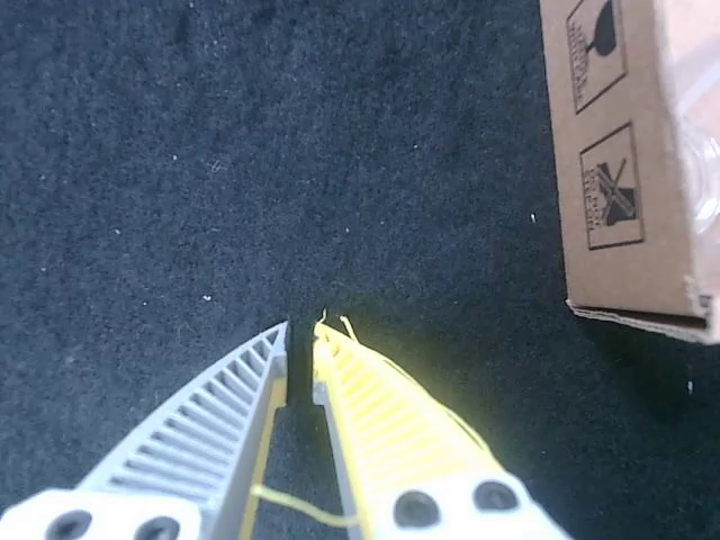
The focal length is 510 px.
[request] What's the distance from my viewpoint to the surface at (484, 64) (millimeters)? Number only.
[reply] 135
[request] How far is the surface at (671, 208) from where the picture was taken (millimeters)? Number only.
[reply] 86
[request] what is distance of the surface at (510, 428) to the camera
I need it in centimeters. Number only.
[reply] 13.1
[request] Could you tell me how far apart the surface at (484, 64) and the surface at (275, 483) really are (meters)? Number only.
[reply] 0.121
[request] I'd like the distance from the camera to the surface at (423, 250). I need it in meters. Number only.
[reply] 0.133
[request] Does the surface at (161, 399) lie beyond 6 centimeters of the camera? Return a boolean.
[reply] True
